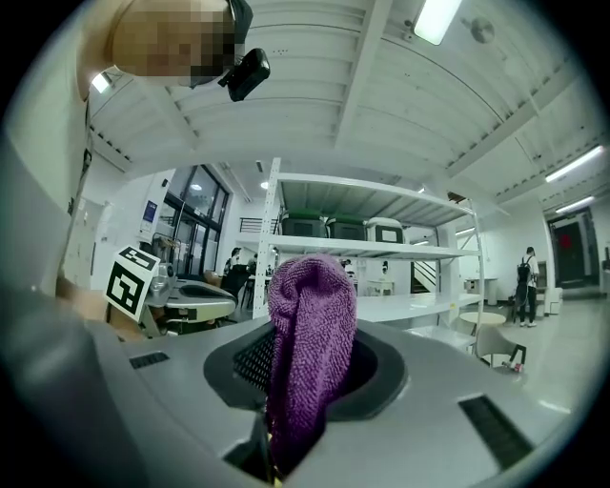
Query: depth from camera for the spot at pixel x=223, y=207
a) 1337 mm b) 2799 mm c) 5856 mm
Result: c
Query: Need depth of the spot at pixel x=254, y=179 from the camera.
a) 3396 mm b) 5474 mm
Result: b
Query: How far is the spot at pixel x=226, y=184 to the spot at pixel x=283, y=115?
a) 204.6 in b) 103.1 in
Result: a
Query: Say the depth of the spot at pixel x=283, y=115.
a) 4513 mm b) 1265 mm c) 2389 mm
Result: b
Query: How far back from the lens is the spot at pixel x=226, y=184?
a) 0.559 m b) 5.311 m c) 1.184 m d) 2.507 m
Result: b
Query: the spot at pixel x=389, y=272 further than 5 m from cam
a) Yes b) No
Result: b
